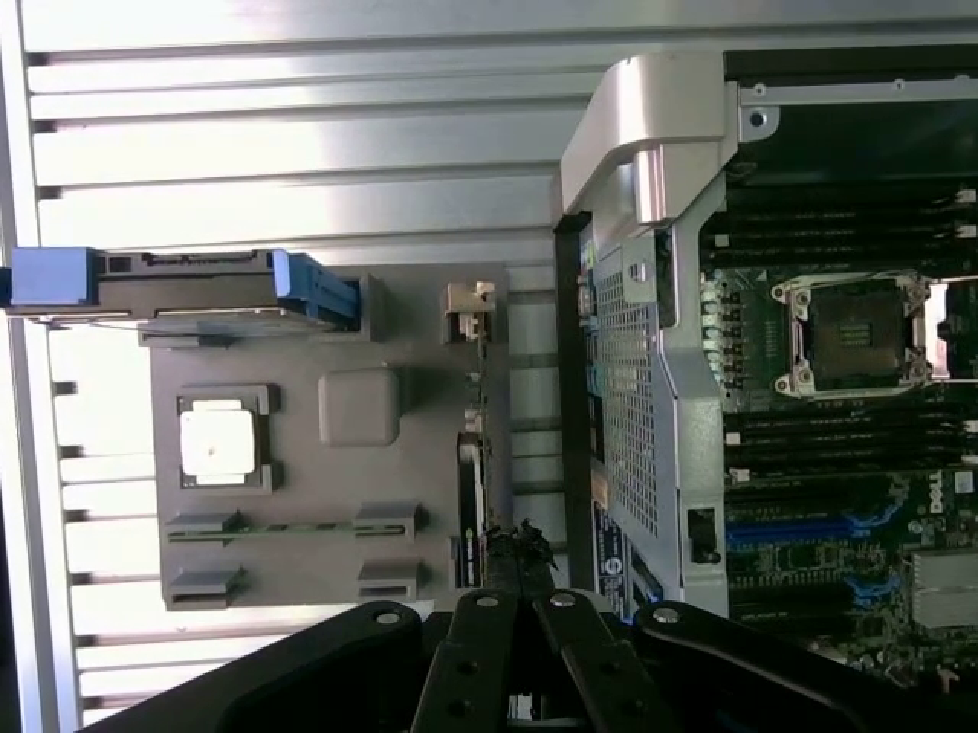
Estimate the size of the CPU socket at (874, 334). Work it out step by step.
Real size ≈ 8.2 cm
Edge pixels: (788, 337), (924, 333)
Size in the image = √((924 − 788)² + (337 − 333)²) = 136 px
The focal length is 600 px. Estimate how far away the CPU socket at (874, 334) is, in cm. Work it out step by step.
Distance from the camera = focal length × real size ÷ size in the image = 600 × 8.2 ÷ 136 = 36.2 cm
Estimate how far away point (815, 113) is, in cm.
21.9
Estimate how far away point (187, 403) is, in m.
0.35
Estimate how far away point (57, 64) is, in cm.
36.4
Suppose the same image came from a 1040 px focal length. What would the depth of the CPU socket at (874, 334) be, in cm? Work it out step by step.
Distance from the camera = focal length × real size ÷ size in the image = 1040 × 8.2 ÷ 136 = 62.7 cm
